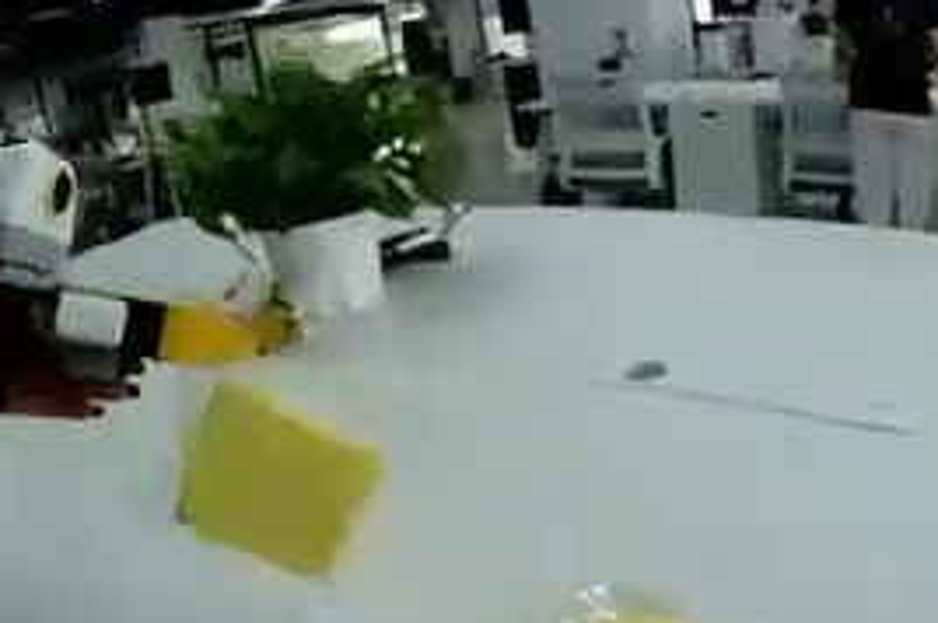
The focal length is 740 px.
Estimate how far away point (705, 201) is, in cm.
305.7
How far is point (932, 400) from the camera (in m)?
0.523
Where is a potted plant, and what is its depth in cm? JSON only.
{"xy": [299, 159], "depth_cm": 78.5}
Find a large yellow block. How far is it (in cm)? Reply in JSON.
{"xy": [274, 484], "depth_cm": 33.9}
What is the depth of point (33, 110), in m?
5.217
